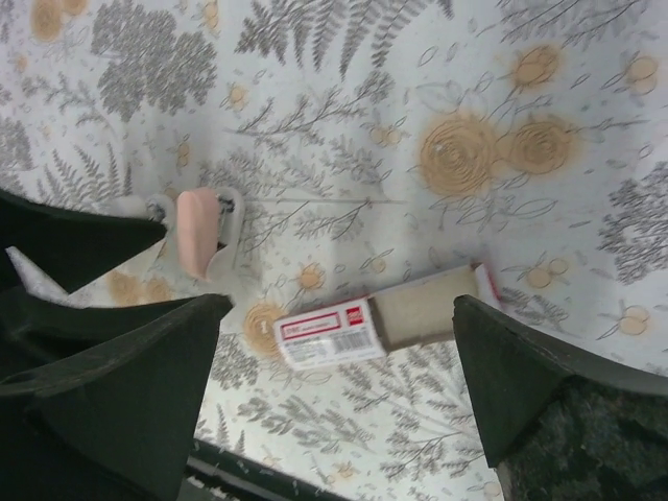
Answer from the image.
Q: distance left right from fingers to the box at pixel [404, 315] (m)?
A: To be in line with the box at pixel [404, 315], the fingertips should slide 0.039 metres to the right.
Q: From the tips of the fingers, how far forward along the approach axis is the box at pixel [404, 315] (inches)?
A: Projected onto the approach axis, the distance from the fingertips to the box at pixel [404, 315] comes to 1.7 inches.
